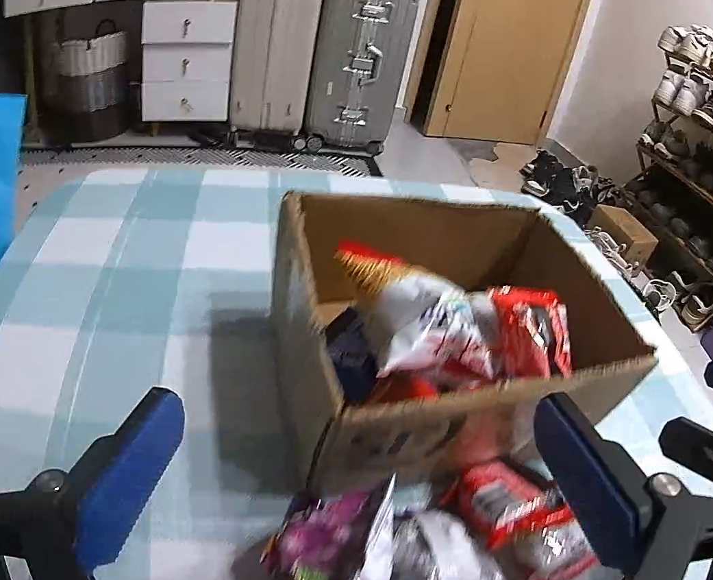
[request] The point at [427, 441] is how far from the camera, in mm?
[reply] 219mm.
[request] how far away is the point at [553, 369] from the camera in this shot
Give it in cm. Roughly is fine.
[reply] 26cm.
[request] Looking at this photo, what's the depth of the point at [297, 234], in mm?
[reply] 274mm.
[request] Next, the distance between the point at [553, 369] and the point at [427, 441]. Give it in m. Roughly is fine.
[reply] 0.11m.
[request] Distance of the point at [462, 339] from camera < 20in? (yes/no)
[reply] Yes.
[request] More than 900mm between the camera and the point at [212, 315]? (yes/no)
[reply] No.
